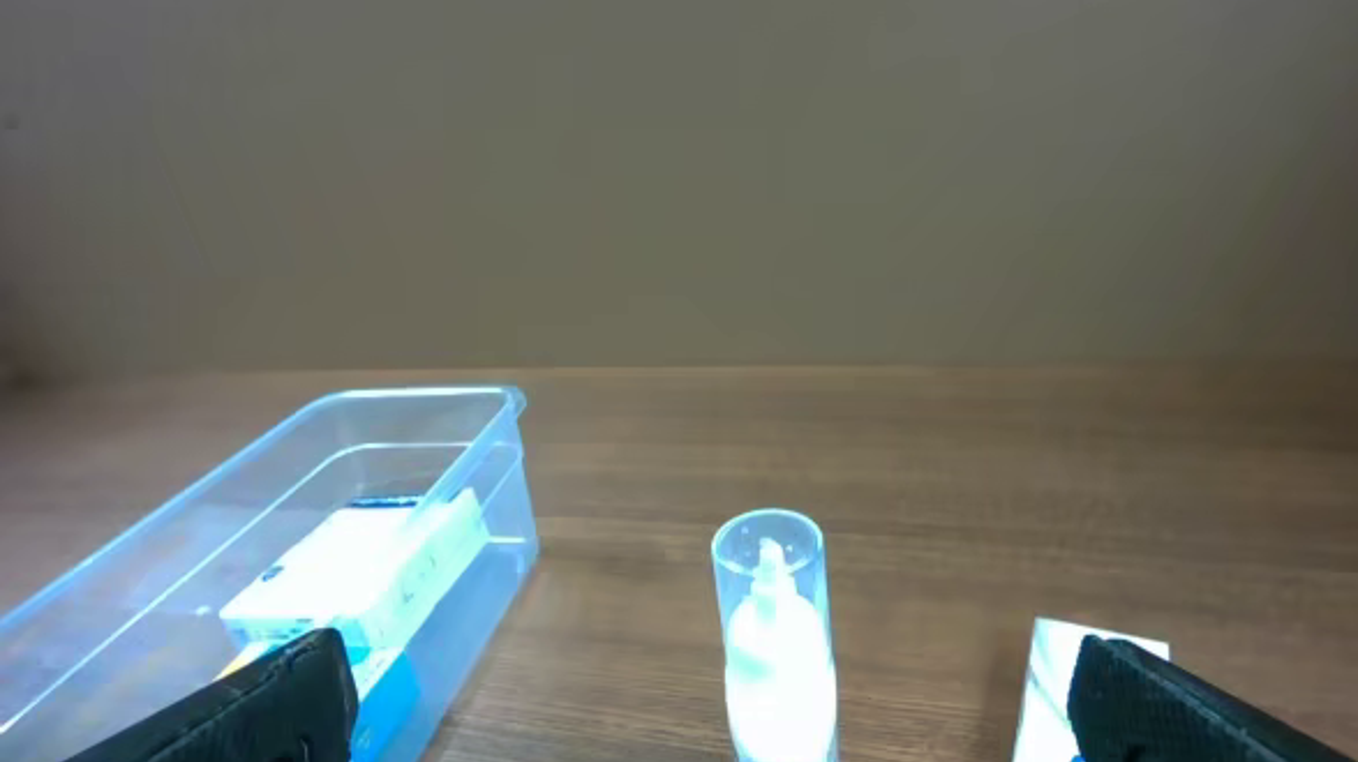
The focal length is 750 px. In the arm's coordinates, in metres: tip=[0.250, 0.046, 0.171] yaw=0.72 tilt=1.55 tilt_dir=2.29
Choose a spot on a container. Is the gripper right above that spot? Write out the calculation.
Container: pixel (121, 638)
Where the gripper would land: below the image
Offset right in the image ≈ -0.266 m
Offset up in the image ≈ 0.159 m
Image right, in the arm's axes = (cos(yaw), sin(yaw)) = (cos(0.72), sin(0.72)) = (0.752, 0.659)
Image up, in the arm's axes = (-sin(yaw), cos(yaw)) = (-0.659, 0.752)
Move = offset right × image right + offset up × image up = -0.266 × (0.752, 0.659) + 0.159 × (-0.659, 0.752) = (-0.305, -0.056) m
Goal = tip + move = (0.250, 0.046) + (-0.305, -0.056) = (-0.055, -0.010) m
Distance to move = √((-0.305)² + (-0.056)²) = 0.310 m
Lined up (within 0.02 m)? 0.310 ≥ 0.02, so no
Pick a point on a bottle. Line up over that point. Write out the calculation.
Bottle: pixel (767, 543)
Where the gripper would land: below the image
Offset right in the image ≈ 0.004 m
Offset up in the image ≈ 0.088 m
Image right, in the arm's axes = (cos(yaw), sin(yaw)) = (cos(0.72), sin(0.72)) = (0.752, 0.659)
Image up, in the arm's axes = (-sin(yaw), cos(yaw)) = (-0.659, 0.752)
Move = offset right × image right + offset up × image up = 0.004 × (0.752, 0.659) + 0.088 × (-0.659, 0.752) = (-0.055, 0.069) m
Goal = tip + move = (0.250, 0.046) + (-0.055, 0.069) = (0.195, 0.115) m
Distance to move = √((-0.055)² + 0.069²) = 0.088 m
Already lined up (within 0.02 m)? 0.088 ≥ 0.02, so no
